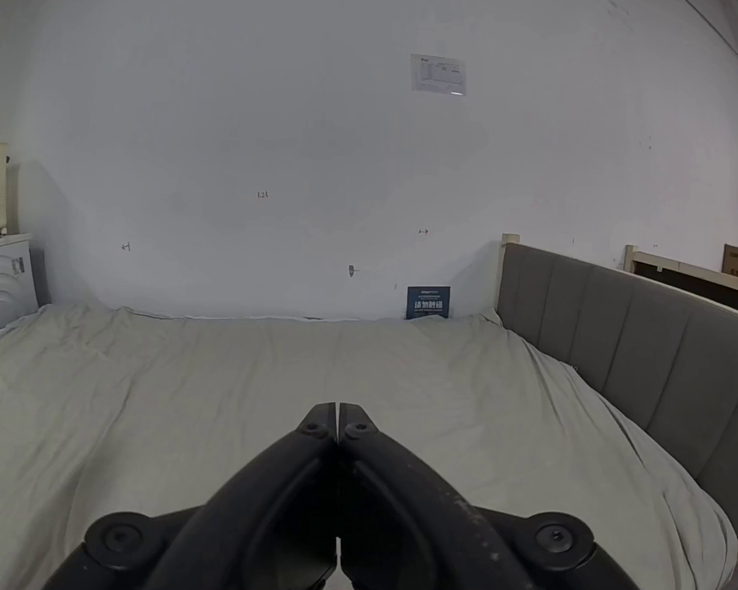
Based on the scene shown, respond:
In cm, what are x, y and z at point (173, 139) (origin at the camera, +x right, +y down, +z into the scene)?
(-77.3, -61.5, 97.8)

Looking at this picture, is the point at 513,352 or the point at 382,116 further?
the point at 382,116

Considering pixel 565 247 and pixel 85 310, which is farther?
pixel 565 247

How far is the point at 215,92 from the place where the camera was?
0.947m

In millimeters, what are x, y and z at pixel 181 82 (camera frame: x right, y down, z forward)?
(-748, -852, 911)

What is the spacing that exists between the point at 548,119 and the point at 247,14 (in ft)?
4.492

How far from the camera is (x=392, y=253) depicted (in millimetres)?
1192

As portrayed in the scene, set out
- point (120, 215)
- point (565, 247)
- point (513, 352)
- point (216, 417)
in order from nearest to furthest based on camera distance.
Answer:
point (216, 417)
point (513, 352)
point (120, 215)
point (565, 247)

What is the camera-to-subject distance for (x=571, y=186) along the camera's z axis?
118.8cm

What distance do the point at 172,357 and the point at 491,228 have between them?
4.025 feet

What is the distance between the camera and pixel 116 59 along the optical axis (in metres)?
0.813

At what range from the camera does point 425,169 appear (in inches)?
44.03

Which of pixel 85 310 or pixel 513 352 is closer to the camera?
pixel 513 352

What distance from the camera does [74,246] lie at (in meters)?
1.033

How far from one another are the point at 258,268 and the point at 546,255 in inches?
40.05

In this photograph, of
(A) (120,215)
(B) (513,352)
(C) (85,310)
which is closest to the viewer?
(B) (513,352)

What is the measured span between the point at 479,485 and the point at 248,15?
163.7 centimetres

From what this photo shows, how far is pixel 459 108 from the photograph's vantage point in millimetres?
1063

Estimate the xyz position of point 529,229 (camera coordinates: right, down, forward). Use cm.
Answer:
(69.7, -26.9, 122.1)

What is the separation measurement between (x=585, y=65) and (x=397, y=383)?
169.8cm

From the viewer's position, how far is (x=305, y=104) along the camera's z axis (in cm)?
100.6

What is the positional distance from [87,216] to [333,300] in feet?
3.987

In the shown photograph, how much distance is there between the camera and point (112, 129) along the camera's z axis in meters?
0.917
